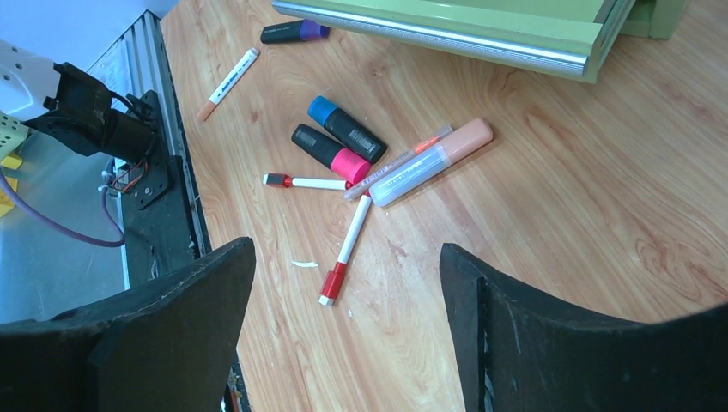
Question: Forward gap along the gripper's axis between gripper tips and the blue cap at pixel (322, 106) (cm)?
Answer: Around 24.8 centimetres forward.

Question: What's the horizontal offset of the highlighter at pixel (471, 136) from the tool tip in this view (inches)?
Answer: 3.9 inches to the right or so.

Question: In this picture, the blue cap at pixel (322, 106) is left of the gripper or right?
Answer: For the blue cap at pixel (322, 106), it's left.

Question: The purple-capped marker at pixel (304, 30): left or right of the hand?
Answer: The answer is left.

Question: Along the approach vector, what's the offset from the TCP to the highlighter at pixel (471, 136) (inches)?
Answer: Approximately 6.2 inches.

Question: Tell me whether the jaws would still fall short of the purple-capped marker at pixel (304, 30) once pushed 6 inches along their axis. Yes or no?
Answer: Yes.

